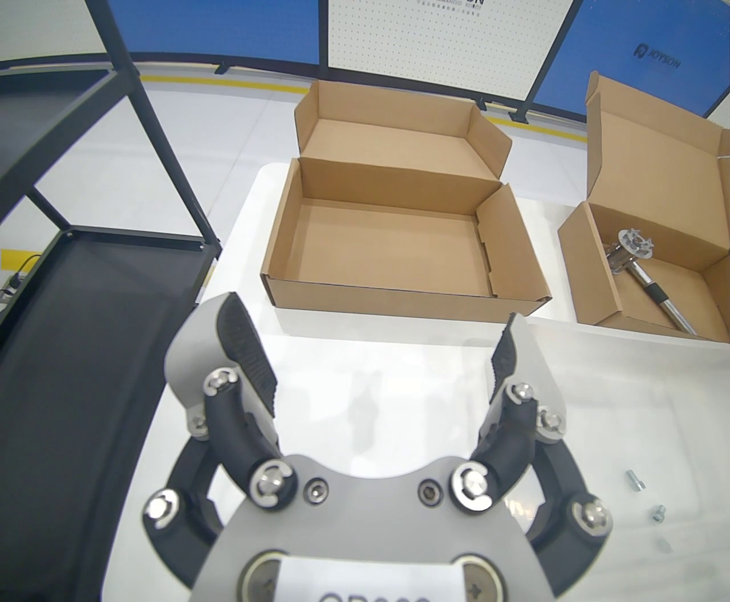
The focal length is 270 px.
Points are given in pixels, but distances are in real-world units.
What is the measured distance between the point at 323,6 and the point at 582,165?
1877mm

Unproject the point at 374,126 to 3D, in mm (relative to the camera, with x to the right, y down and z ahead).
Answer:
(24, -338, 511)

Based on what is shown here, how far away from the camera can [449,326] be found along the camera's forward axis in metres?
0.35

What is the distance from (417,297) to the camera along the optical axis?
307mm

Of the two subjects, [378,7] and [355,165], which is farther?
[378,7]

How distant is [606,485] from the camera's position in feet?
0.90

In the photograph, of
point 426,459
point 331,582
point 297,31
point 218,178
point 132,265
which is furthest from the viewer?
point 297,31

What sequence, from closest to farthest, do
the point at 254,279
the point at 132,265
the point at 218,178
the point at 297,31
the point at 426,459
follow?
the point at 426,459 < the point at 254,279 < the point at 132,265 < the point at 218,178 < the point at 297,31

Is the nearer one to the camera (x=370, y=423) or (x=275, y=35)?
(x=370, y=423)

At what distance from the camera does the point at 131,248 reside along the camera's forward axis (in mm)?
608

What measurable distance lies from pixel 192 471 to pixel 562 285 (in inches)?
19.33

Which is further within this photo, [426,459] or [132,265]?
[132,265]

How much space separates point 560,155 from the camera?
5.780ft

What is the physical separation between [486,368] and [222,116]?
6.405ft

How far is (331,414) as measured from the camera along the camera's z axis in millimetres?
283

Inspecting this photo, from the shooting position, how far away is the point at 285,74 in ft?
5.81

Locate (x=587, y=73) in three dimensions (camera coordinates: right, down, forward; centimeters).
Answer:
(148.7, -151.7, 161.7)

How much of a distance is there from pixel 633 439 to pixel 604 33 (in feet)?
7.95

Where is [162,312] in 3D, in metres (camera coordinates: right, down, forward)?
(-0.392, 0.019, 0.522)

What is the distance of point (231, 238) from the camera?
15.02 inches

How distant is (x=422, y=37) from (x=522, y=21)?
58.9cm

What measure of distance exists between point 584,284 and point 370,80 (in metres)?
1.96

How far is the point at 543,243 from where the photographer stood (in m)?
0.45
